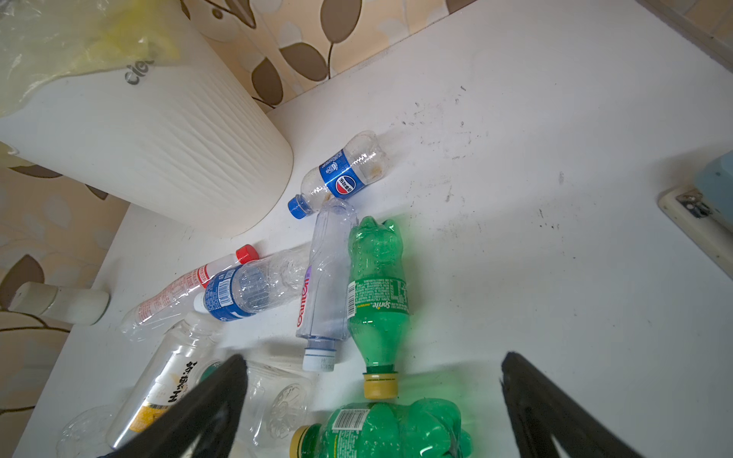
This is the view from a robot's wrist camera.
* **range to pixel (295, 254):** 314 millimeters.
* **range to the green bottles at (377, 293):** 235 millimeters.
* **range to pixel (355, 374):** 270 millimeters.
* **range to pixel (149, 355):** 414 millimeters.
